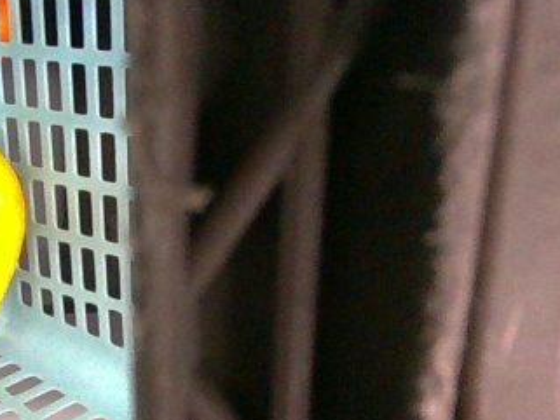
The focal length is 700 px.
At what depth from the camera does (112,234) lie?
0.974 ft

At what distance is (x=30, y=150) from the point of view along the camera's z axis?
31.4 centimetres

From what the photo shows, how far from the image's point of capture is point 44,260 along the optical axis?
0.326 meters

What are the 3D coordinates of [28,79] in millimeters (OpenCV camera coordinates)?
(-110, -57, 305)

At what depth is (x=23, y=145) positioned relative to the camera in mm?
315

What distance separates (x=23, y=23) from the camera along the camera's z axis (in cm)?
30.1

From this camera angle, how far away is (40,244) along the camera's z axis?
32.4 cm

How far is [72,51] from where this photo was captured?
0.932 feet

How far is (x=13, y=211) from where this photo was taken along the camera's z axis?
304 mm

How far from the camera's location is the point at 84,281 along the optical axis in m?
0.315
